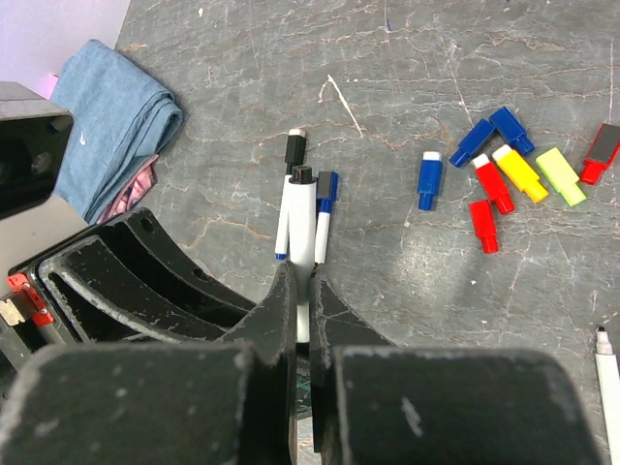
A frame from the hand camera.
Question: Can you tell if point (577,326) is closer to the camera than point (427,293)?
Answer: yes

Question: Estimate the camera's range to point (86,93). [mm]
Answer: 449 mm

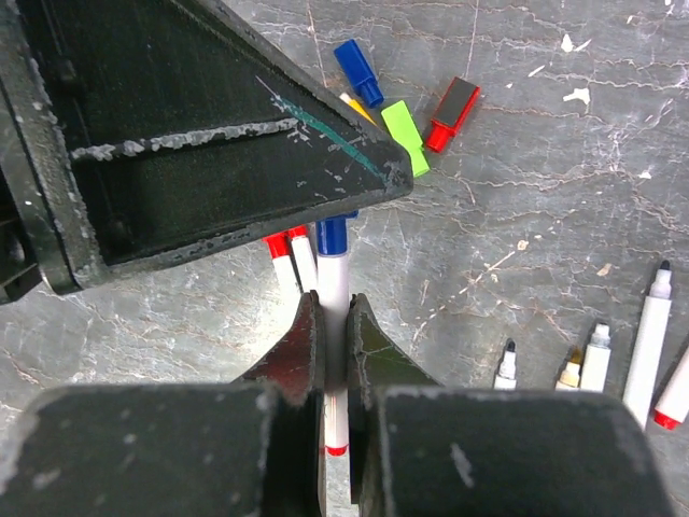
Question: Can you tell if point (224,326) is closer to the camera than point (619,237)?
Answer: no

Question: Estimate the camera's range to point (648,110). [mm]
Answer: 184 mm

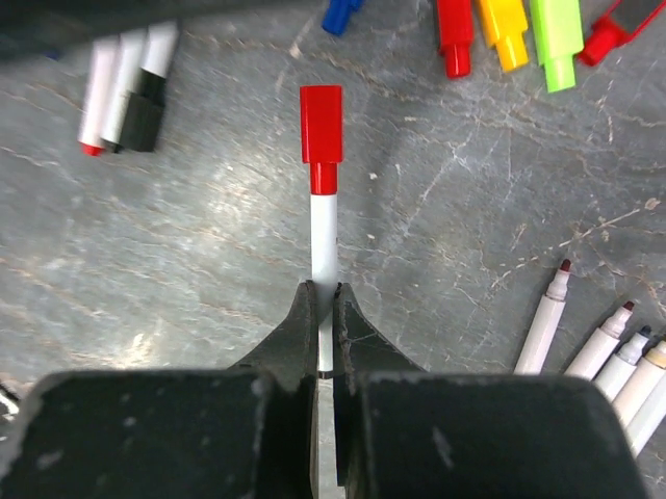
Question: Can you tell if point (36,323) is closer to the camera than point (490,126)?
Answer: no

Question: Estimate the camera's range to point (80,283). [mm]
Answer: 205 mm

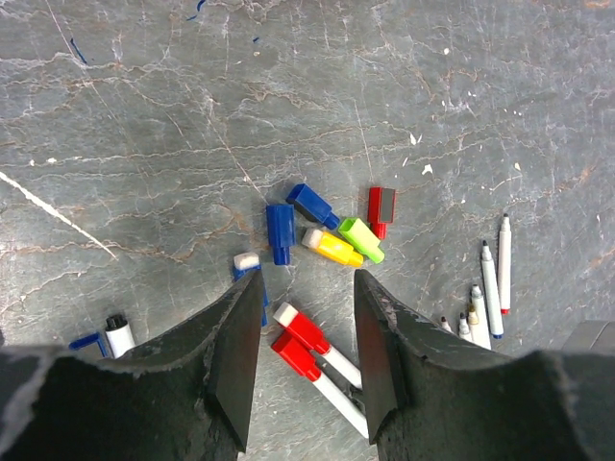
Question: Can you tell if point (56,324) is closer to the camera than point (199,270)?
Answer: yes

Question: Estimate the camera's range to point (194,199). [mm]
Answer: 192 mm

